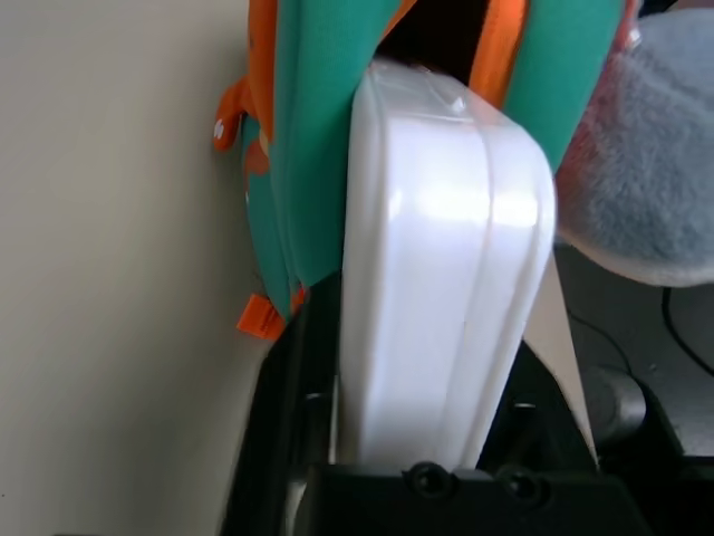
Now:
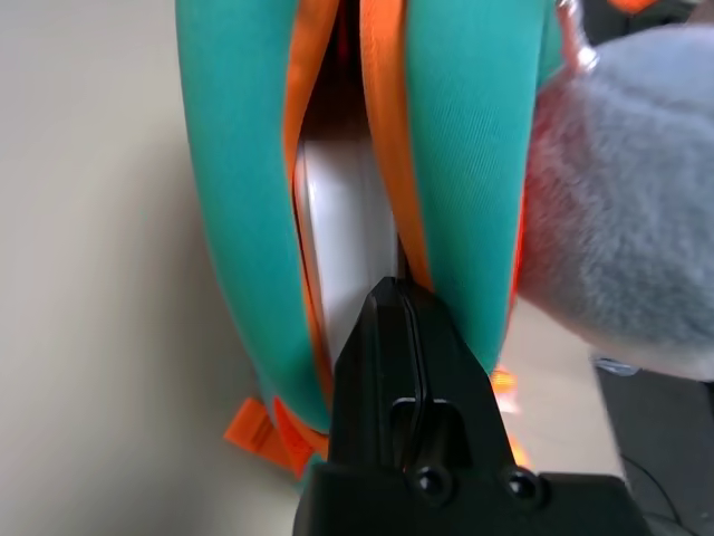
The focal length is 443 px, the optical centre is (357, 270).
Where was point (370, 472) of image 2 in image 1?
on the gripper
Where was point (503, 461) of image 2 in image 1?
on the gripper
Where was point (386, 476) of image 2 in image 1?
on the gripper
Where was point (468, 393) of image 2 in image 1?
on the gripper
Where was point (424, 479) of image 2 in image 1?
on the gripper
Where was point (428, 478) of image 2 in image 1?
on the gripper
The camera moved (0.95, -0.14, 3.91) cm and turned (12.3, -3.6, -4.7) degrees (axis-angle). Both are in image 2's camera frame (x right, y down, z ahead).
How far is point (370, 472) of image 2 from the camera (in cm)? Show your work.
In image 1: it moves with the camera, so can't triangulate
Depth by eye ≈ 6.2 cm
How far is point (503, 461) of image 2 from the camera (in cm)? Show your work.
In image 1: it moves with the camera, so can't triangulate
Depth by eye ≈ 7.1 cm
